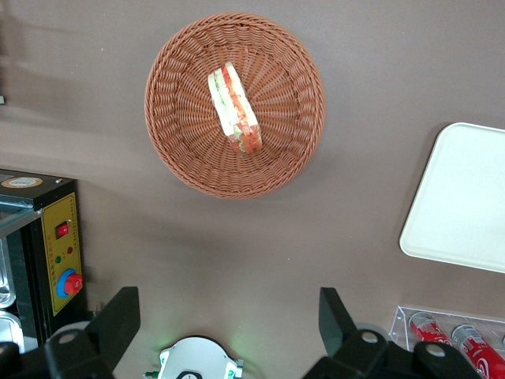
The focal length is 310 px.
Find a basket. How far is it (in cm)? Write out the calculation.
Pixel: (181, 158)
Edge pixels: (144, 105), (324, 105)
Size in pixels = 324 - 144 = 180 px
True size: about 29.1 cm
Depth = focal length * true size / size in pixels = 310 * 29.1 / 180 = 50.1 cm
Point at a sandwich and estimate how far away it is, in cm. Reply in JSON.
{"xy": [234, 108], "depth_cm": 44.6}
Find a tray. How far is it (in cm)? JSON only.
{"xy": [465, 197], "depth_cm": 56.7}
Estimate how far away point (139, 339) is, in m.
0.744
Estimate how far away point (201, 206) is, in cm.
61.6
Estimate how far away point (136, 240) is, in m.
0.653
